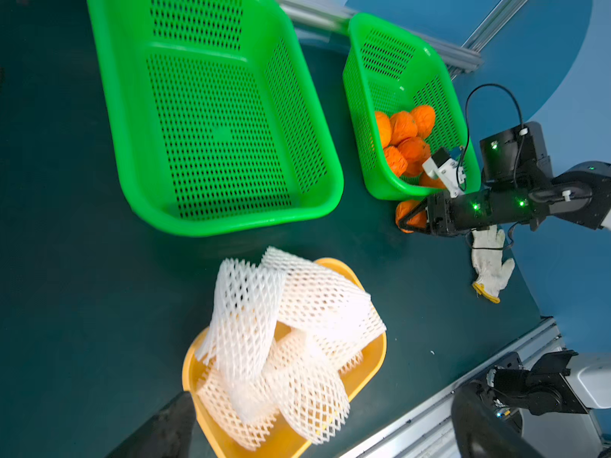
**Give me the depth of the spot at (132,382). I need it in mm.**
290 mm

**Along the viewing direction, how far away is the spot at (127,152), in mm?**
267 mm

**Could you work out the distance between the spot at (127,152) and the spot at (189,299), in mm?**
170 mm

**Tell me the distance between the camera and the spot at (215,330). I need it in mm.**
246 mm

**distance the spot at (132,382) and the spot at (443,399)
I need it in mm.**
469 mm

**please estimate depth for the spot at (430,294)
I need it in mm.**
480 mm

